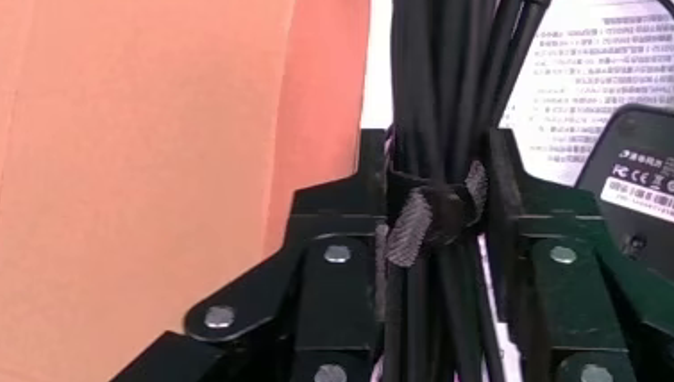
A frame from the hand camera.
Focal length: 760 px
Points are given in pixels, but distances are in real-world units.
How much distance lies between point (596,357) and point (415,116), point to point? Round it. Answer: They're about 7 cm apart.
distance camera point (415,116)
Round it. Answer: Roughly 15 cm.
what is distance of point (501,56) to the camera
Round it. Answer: 15 cm from the camera.
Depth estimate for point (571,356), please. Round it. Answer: Its depth is about 9 cm.
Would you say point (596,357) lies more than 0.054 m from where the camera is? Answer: yes
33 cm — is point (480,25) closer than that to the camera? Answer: yes
